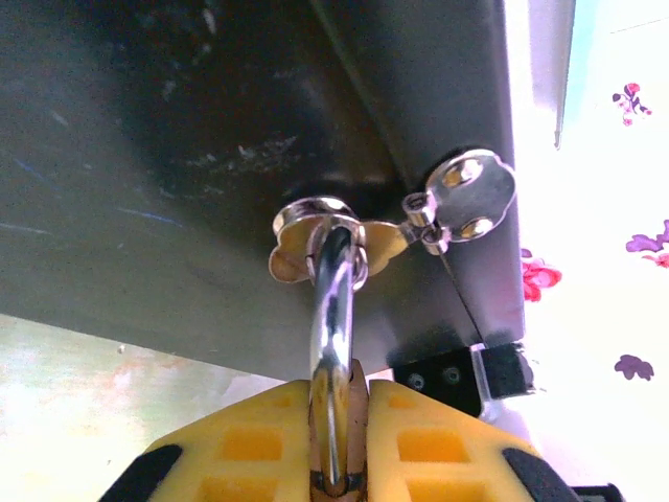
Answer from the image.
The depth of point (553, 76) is 30 cm.
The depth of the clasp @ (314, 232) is 7 cm.
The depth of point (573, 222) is 61 cm.
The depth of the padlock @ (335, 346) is 7 cm.
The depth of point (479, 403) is 18 cm.
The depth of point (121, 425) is 14 cm.
